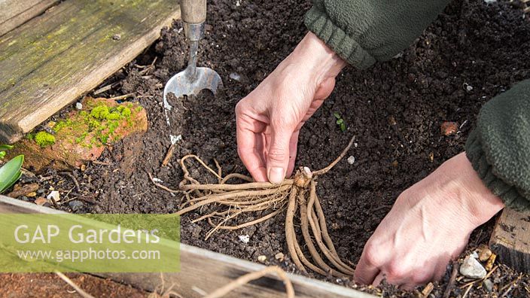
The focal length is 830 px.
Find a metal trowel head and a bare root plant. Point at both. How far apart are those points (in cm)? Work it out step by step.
Metal trowel head: at (192, 79), depth ≈ 96.5 cm
Bare root plant: at (268, 208), depth ≈ 88.1 cm
Offset across the image ≈ 17.5 cm
Depth offset = 96.5 − 88.1 = 8.4 cm
Total distance = √(offset across the image² + depth offset²) = √(17.5² + 8.4²) = 19.4 cm
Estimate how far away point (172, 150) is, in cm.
93.0
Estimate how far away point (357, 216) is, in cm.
88.1
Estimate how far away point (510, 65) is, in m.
0.938
